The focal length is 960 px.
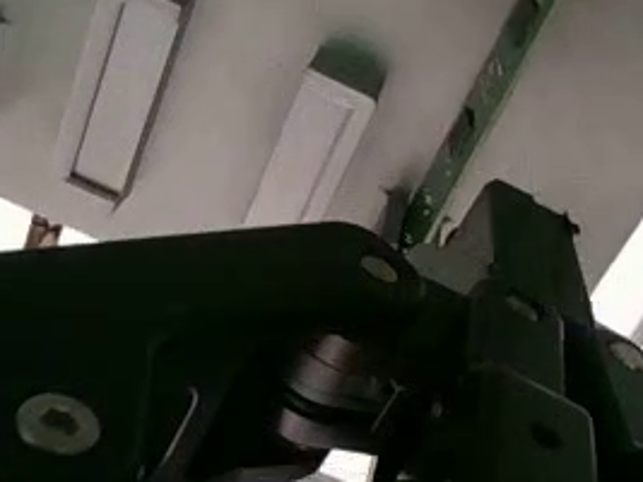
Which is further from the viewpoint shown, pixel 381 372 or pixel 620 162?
pixel 620 162

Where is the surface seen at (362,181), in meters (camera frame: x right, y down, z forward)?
(0.011, -0.015, 0.242)

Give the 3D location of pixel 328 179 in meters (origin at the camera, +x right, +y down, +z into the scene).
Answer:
(0.002, -0.015, 0.232)

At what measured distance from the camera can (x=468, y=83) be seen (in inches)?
8.90

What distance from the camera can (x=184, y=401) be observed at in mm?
100

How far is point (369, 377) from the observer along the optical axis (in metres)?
0.113

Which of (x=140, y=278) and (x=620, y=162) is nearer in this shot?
(x=140, y=278)

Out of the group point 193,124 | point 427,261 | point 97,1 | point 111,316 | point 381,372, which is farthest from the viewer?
point 193,124

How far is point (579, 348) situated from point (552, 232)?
33mm

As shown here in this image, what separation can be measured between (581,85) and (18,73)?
0.136m

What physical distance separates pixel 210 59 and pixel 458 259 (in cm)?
11.4

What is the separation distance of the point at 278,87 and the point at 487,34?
2.03 inches

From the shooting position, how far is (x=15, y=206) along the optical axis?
0.274 metres

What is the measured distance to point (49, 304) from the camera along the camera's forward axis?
0.089 m

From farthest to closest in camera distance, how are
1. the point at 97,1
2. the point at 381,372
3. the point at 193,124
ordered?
the point at 193,124
the point at 97,1
the point at 381,372

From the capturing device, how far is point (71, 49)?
0.788 ft

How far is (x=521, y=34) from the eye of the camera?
206 millimetres

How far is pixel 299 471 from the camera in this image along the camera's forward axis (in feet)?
0.373

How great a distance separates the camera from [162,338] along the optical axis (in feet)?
0.300

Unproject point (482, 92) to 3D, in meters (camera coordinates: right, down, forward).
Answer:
(0.036, -0.033, 0.214)

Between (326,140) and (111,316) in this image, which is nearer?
(111,316)

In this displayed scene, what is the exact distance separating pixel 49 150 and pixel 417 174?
0.307 feet

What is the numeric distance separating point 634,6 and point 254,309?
0.480 feet
